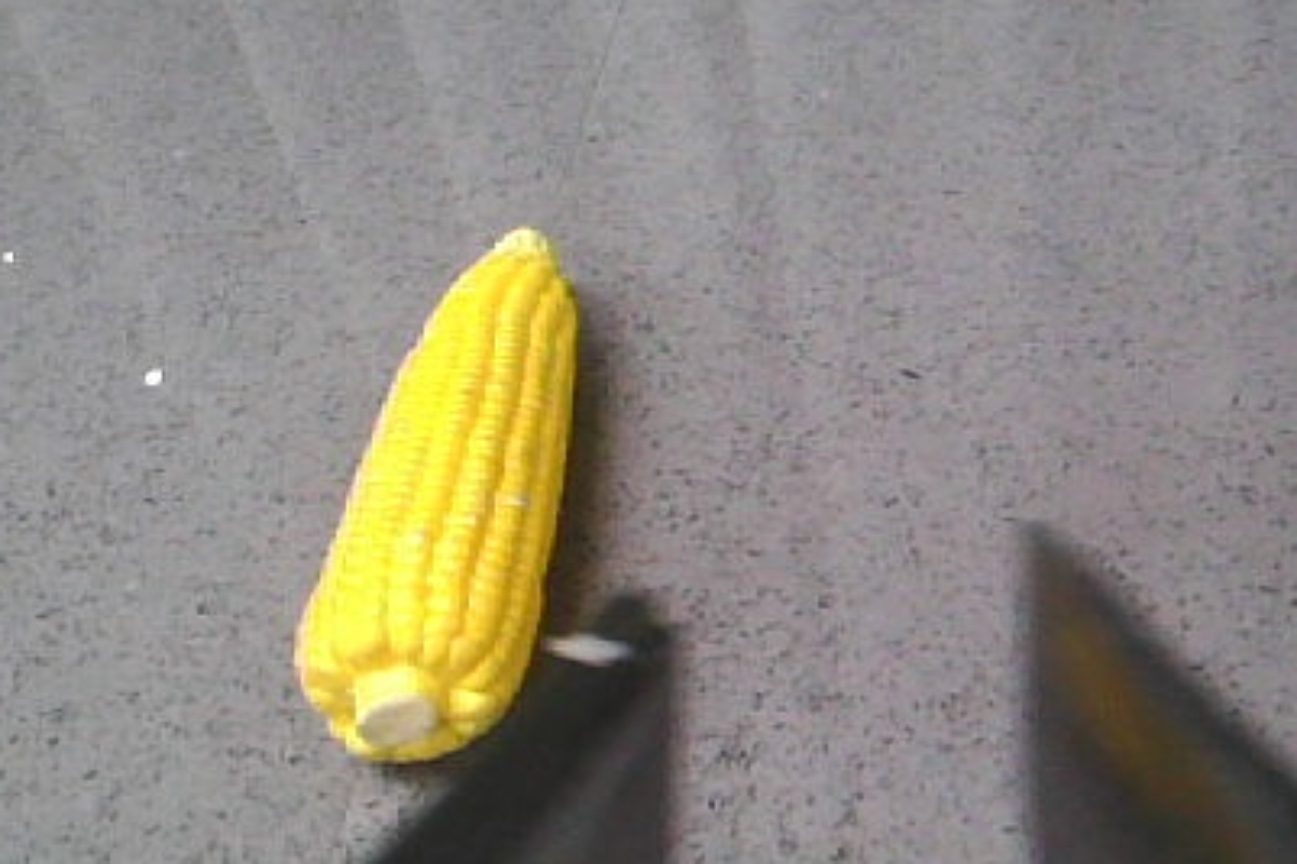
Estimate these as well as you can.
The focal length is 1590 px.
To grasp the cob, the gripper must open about 0.047 m.
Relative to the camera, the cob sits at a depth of 0.331 m.
